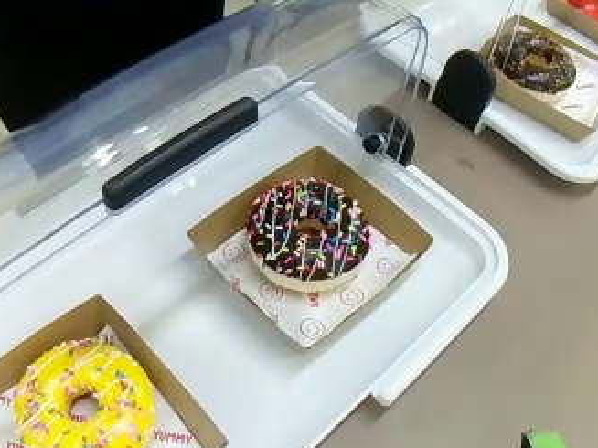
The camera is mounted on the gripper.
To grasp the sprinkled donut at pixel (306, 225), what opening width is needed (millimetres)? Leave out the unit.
89

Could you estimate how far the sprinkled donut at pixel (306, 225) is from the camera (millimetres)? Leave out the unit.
490

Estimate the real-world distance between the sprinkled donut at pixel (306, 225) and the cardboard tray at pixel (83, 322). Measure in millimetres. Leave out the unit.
177

